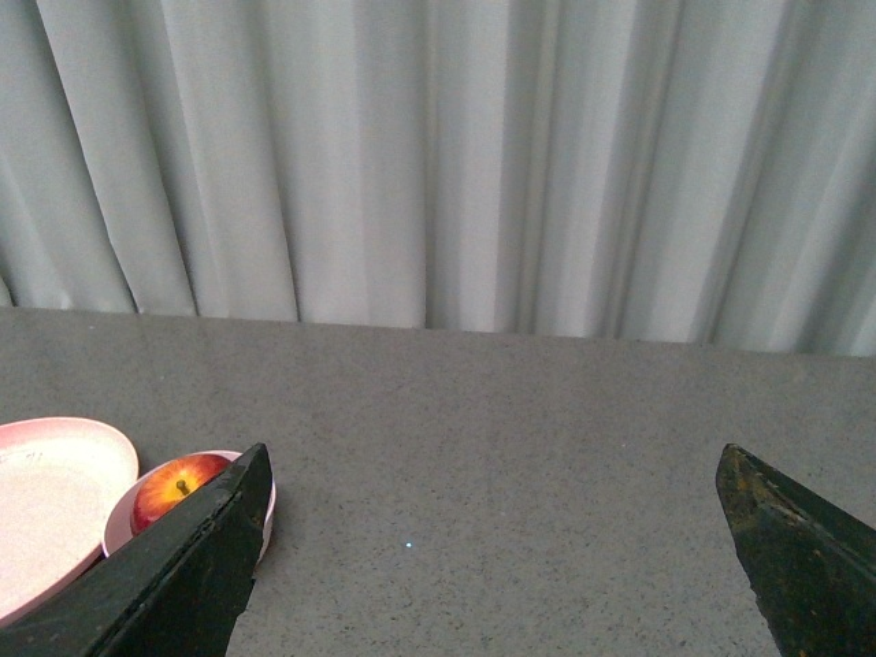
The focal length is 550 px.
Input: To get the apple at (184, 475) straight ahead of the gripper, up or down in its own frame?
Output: down
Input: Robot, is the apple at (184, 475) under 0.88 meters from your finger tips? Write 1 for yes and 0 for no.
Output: 1
